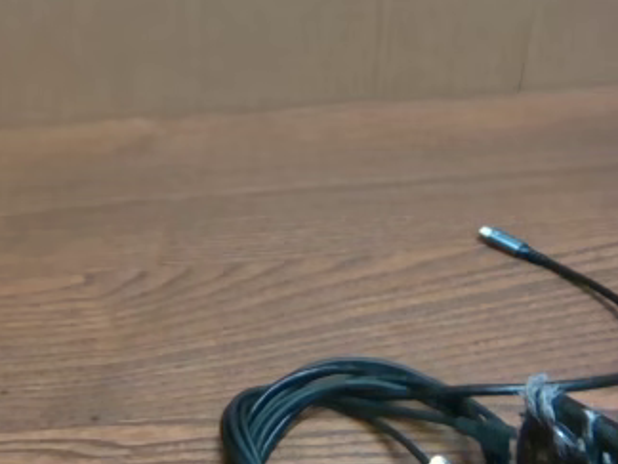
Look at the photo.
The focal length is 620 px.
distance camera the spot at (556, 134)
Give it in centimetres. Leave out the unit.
55.7
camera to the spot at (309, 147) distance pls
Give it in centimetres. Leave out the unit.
53.8
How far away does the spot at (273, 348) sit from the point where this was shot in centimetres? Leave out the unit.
33.9
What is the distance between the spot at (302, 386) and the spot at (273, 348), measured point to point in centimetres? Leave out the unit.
3.9
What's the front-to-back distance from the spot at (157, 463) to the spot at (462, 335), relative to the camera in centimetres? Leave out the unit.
7.3
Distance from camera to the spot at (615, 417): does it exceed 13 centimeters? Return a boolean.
True
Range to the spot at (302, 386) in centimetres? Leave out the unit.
30.5
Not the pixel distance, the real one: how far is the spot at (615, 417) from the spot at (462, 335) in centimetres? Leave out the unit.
7.7
